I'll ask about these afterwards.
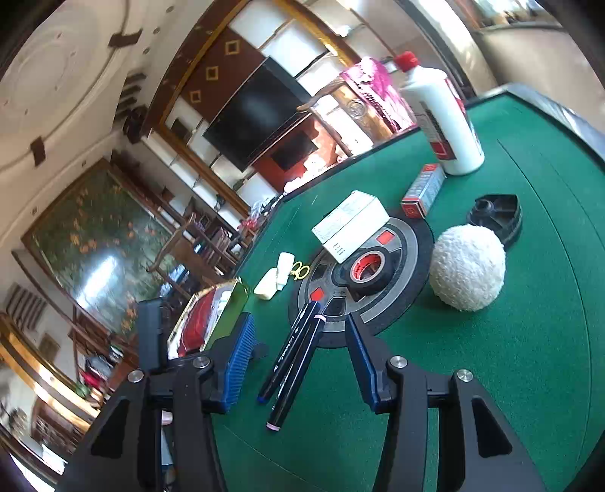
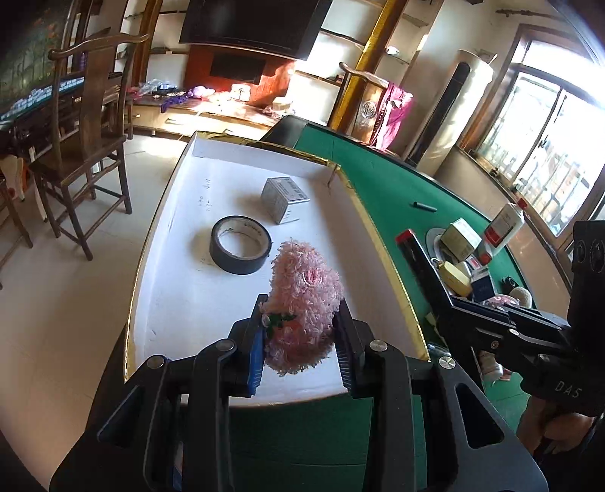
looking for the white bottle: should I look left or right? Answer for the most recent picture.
right
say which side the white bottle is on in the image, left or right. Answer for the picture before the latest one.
right
